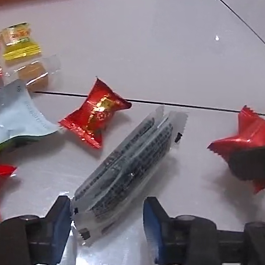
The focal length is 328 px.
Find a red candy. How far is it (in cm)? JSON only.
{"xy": [96, 114], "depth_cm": 22.1}
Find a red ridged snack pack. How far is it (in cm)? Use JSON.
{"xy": [247, 132], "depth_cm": 19.2}
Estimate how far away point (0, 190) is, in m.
0.20
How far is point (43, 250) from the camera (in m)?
0.10
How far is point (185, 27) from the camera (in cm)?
31.0
